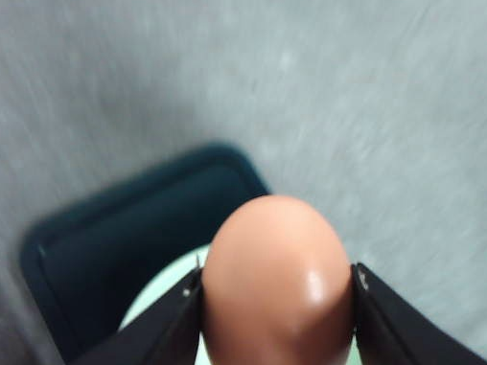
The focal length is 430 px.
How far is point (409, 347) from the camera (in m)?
0.084
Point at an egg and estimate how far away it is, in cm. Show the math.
Position in the image: (276, 328)
Opposite edges: (204, 301), (352, 299)
Apparent size = sqrt((352 - 204)**2 + (301 - 299)**2) = 148 px
Actual size ~ 3.9 cm
Distance = focal length * actual size / apparent size = 430 * 3.9 / 148 = 11.3 cm
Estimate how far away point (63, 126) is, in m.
0.316
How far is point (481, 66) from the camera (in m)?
0.417
